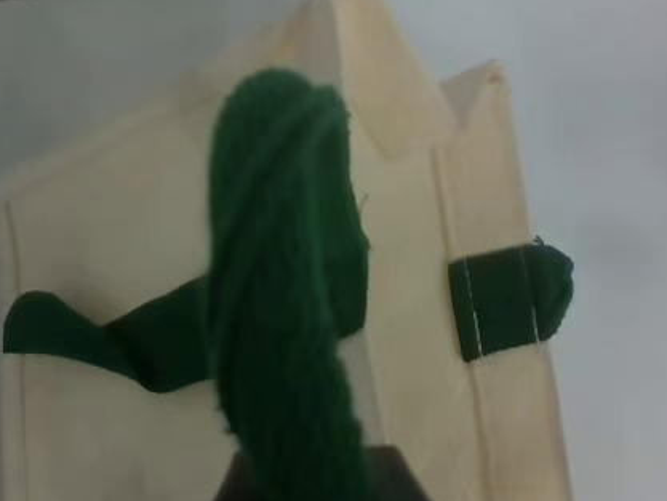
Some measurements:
The depth of the spot at pixel (551, 90) exceeds that of the spot at pixel (53, 492) by 3.1 in.
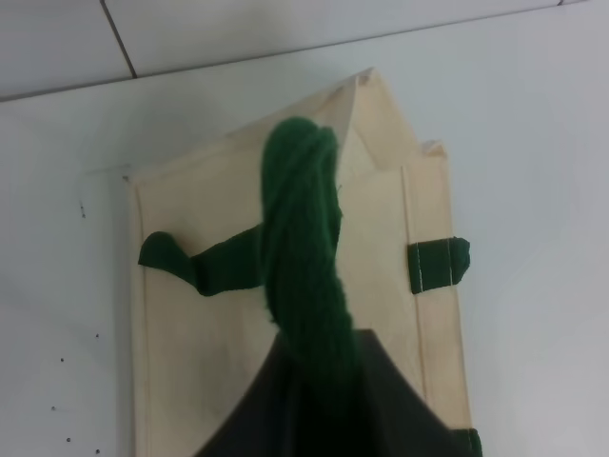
The depth of the spot at pixel (102, 42) exceeds that of the spot at pixel (250, 429) by 14.3 in.
